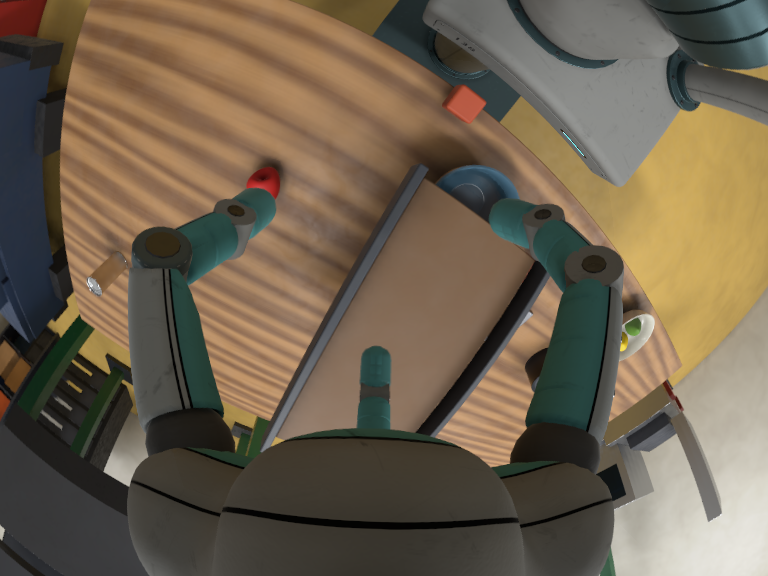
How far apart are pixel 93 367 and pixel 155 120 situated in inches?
160.40

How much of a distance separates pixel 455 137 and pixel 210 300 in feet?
1.612

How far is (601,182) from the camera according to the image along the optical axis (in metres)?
1.111

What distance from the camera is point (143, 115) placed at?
11.00 inches

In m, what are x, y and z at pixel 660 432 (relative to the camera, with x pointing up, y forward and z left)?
(-0.925, 1.134, -1.770)

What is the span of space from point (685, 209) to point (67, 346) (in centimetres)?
420.8

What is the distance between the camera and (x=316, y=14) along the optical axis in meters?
0.228

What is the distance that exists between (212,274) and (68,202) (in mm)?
410

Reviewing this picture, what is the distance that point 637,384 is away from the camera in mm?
683

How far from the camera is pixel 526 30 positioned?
0.629 ft

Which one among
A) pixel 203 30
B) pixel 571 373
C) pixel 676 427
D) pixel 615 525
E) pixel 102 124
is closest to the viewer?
pixel 571 373

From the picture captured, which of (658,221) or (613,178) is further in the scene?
(658,221)

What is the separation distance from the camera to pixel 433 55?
2.116ft

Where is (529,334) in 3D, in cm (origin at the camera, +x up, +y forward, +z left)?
(-9.1, 52.5, -28.4)

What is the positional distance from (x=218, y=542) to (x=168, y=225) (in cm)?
52.1

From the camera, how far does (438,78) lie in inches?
10.95

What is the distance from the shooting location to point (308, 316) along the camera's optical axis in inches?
19.88

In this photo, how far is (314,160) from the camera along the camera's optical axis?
1.126ft

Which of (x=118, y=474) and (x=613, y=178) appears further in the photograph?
(x=118, y=474)

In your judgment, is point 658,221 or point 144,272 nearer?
point 144,272

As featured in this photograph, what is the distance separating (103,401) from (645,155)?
12.583ft

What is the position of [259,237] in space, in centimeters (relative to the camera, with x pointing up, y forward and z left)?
(7.5, 41.1, 18.6)

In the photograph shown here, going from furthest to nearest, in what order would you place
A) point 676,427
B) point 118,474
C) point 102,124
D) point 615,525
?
point 118,474, point 615,525, point 676,427, point 102,124
